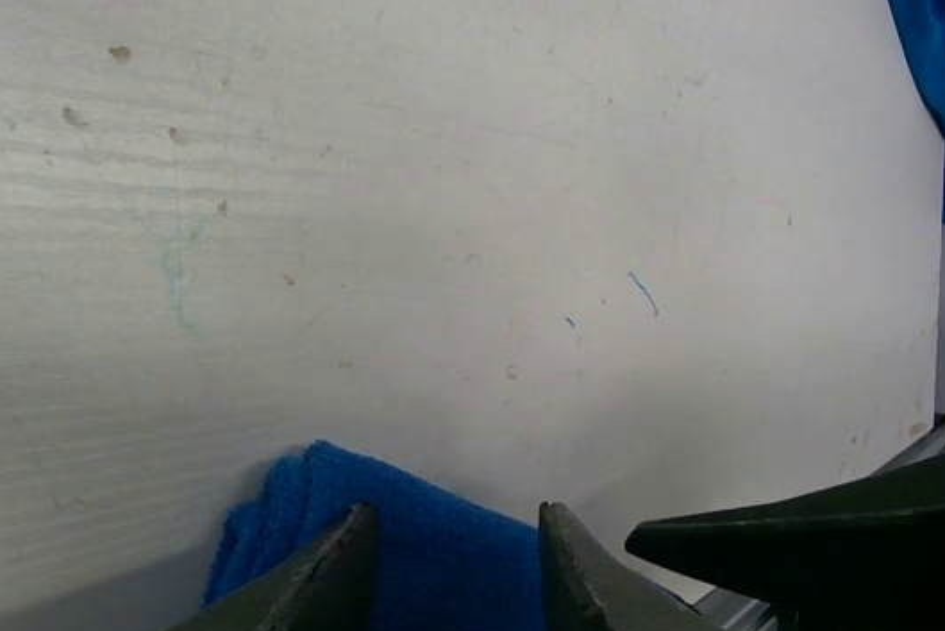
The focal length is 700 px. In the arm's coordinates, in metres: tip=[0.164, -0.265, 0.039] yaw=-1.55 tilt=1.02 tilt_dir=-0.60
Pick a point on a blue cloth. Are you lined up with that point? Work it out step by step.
Blue cloth: at (449, 621)
Spot straight below the gripper: (414, 506)
Offset right in the image ~ 0.003 m
Offset up in the image ~ -0.025 m
Image right, in the arm's axes = (cos(yaw), sin(yaw)) = (cos(-1.55), sin(-1.55)) = (0.021, -1.000)
Image up, in the arm's axes = (-sin(yaw), cos(yaw)) = (1.000, 0.021)
Move = offset right * image right + offset up * image up = 0.003 * (0.021, -1.000) + (-0.025) * (1.000, 0.021) = (-0.025, -0.004) m
New position = tip + move = (0.164, -0.265) + (-0.025, -0.004) = (0.139, -0.269) m
Distance to move = sqrt((-0.025)**2 + (-0.004)**2) = 0.025 m
Lined up (within 0.02 m)? 0.025 >= 0.02, so no
